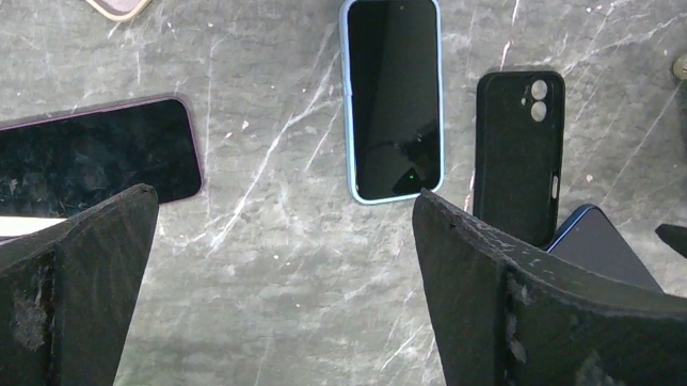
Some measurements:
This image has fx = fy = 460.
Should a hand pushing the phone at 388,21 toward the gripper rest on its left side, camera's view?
no
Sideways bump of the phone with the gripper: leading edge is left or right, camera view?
right
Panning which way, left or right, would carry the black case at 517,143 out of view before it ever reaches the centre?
left
